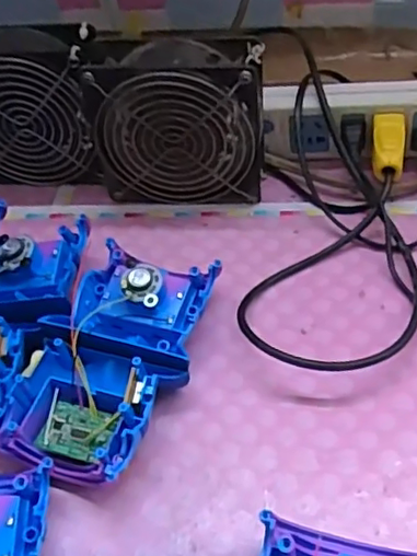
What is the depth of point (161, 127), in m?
0.460
